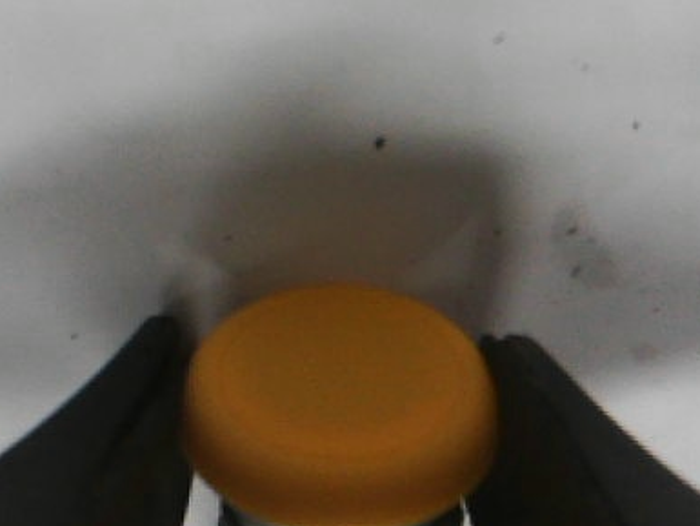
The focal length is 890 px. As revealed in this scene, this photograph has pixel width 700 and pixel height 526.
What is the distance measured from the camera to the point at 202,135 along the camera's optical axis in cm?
10.8

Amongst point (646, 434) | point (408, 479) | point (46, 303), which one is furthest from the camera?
point (646, 434)

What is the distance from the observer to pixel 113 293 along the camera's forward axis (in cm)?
11.7

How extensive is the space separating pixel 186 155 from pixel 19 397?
0.042 meters

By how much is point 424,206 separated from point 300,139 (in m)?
0.019

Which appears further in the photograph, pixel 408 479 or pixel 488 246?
pixel 488 246

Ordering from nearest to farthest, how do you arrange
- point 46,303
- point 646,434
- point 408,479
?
point 408,479, point 46,303, point 646,434

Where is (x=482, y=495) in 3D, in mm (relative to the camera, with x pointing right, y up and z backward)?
(16, -28, -113)

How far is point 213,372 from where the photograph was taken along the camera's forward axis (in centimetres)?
10.4

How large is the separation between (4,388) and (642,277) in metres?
0.089

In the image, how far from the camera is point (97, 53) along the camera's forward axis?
102 mm

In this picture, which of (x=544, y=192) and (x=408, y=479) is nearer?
(x=408, y=479)

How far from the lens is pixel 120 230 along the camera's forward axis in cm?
11.3

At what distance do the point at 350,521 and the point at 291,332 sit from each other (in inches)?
0.95

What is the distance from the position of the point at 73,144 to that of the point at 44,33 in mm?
14

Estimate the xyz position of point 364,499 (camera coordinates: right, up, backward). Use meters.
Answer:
(0.001, -0.024, -0.095)

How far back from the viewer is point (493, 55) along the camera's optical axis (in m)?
0.108

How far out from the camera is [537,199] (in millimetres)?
119

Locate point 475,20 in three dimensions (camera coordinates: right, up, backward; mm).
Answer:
(15, 29, -106)

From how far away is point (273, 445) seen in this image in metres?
0.096

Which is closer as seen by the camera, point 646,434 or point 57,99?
point 57,99

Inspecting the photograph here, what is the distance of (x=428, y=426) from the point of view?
0.325 ft
